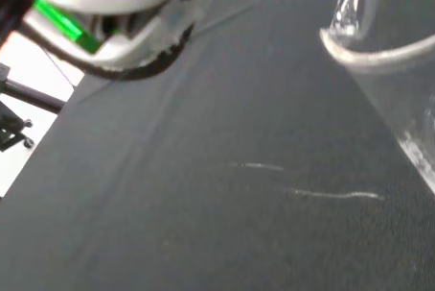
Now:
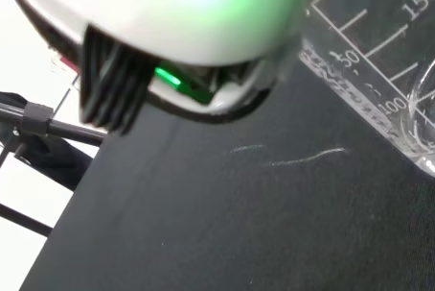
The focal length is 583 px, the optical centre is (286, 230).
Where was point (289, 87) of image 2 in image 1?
[306, 115]
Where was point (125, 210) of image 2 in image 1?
[106, 195]
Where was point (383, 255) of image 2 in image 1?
out of view
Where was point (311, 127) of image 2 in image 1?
[338, 164]
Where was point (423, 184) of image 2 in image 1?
out of view
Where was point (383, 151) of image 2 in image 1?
[421, 208]
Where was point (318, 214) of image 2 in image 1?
[355, 253]
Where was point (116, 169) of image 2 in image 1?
[84, 145]
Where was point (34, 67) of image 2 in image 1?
out of view
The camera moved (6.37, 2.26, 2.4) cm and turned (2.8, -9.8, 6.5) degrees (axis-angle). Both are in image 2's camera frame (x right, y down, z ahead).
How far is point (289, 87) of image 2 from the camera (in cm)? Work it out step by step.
In image 1: (306, 115)
Lens distortion: small
Without the rotation = (306, 115) rotated by (-2.8, 9.8, -6.5) degrees = (395, 135)
Parallax in x = 395 - 289 = 106 px
Pixels from centre = 395 - 286 = 109 px
Depth = (focal length * move right - pixels from centre * move ahead) / parallax = (583 * 6.37 - 109 * 2.4) / 106 = (3713.71 - 261.6) / 106 = 3452.11 / 106 = 32.6 cm
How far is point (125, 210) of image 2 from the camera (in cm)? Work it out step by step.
In image 1: (106, 195)
Lens distortion: small
Without the rotation = (106, 195) rotated by (-2.8, 9.8, -6.5) degrees = (210, 239)
Parallax in x = 210 - 125 = 85 px
Pixels from centre = 210 - 286 = -76 px
Depth = (focal length * move right - pixels from centre * move ahead) / parallax = (583 * 6.37 - (-76) * 2.4) / 85 = (3713.71 - (-182.4)) / 85 = 3896.11 / 85 = 45.8 cm
